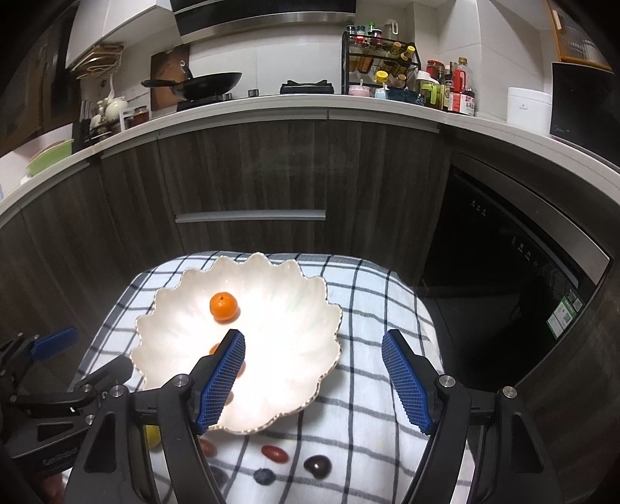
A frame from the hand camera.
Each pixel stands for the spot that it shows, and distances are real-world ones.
The estimated distance from the point at (244,281) to the point at (393,451) is 13.0 inches.
The point at (409,119) is at a depth of 22.8 inches.
The distance from the camera to the point at (148,107) is 35.8 inches.
The distance from the point at (186,287) to the point at (493,200) is 26.3 inches.
Measured from the camera, the point at (186,287) is 13.7 inches away.
In this photo, of the point at (393,451) and the point at (244,281), the one closer to the camera is the point at (393,451).
Between the point at (336,180) and the point at (148,107), the distance is 49.3 inches.
